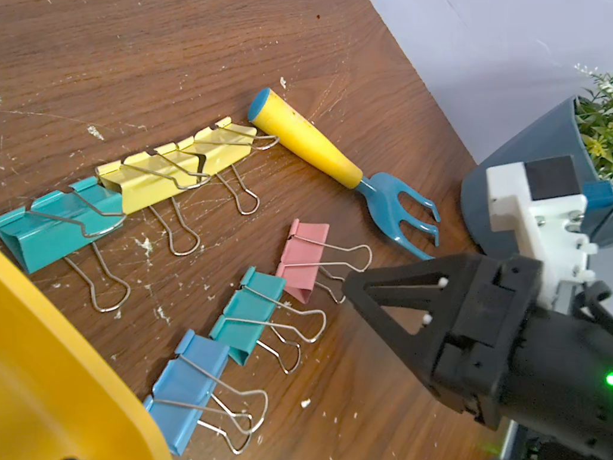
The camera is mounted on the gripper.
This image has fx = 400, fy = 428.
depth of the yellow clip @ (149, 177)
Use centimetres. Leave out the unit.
22.3

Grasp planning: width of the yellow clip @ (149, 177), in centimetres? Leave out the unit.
2.9

